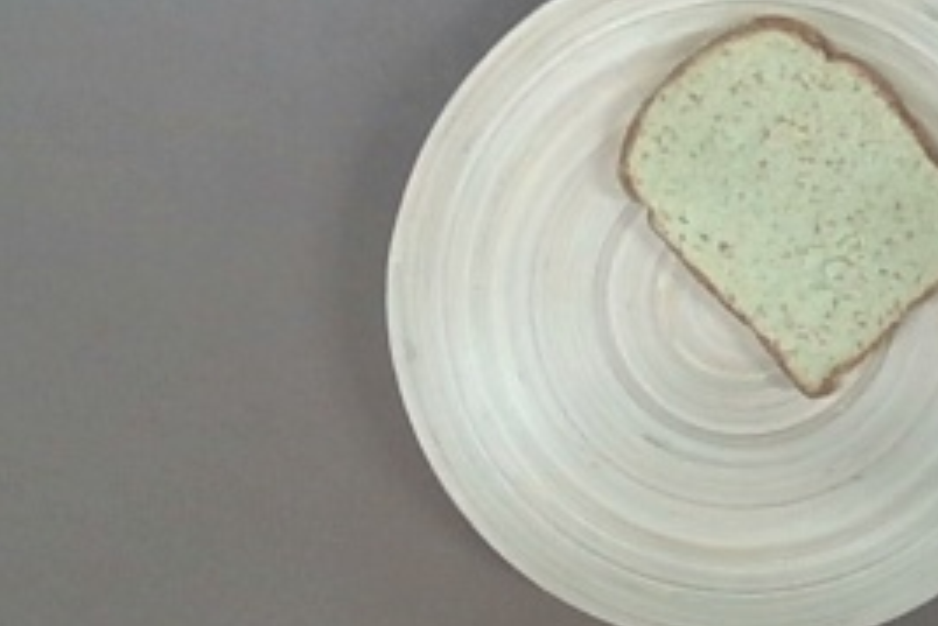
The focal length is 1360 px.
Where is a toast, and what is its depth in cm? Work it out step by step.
Pixel: (817, 204)
Edge pixels: (687, 63), (912, 307)
Span in the image = √((912 − 687)² + (307 − 63)²) = 332 px
Real span ≈ 13.9 cm
Depth = focal length × real span / span in the image = 1360 × 13.9 / 332 = 56.9 cm
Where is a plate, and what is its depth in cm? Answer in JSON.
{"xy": [614, 480], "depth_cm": 60.2}
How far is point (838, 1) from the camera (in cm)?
54.5
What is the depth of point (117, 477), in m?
0.632
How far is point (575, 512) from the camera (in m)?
0.600
